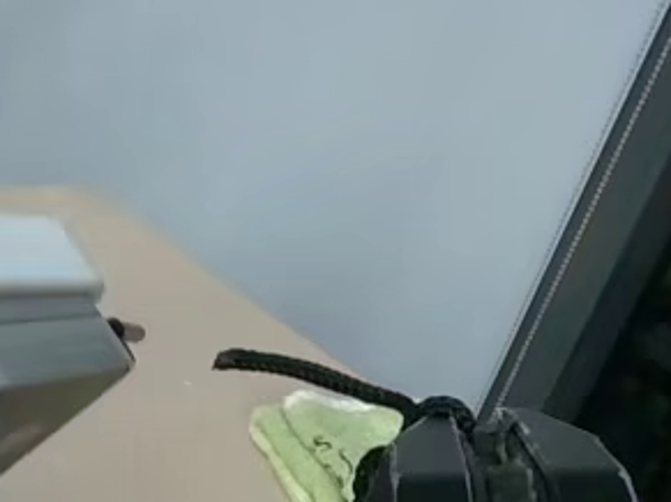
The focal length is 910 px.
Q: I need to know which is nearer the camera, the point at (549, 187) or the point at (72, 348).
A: I'd say the point at (72, 348).
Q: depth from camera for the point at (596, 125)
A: Looks like 80.7 cm.
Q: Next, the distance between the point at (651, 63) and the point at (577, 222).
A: About 14.8 cm apart.
